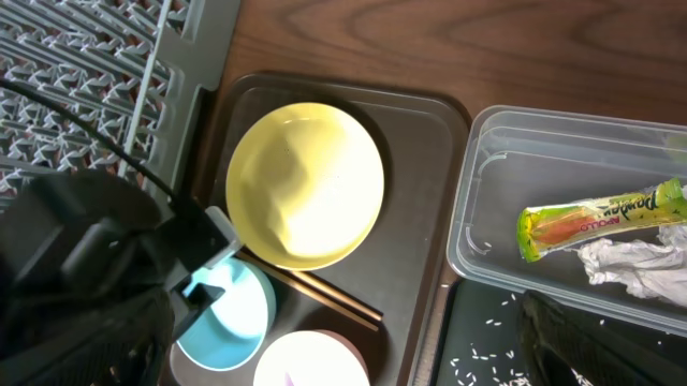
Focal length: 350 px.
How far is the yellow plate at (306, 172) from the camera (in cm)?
39.2
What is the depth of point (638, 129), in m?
0.310
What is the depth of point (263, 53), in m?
0.441
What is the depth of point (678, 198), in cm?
28.8
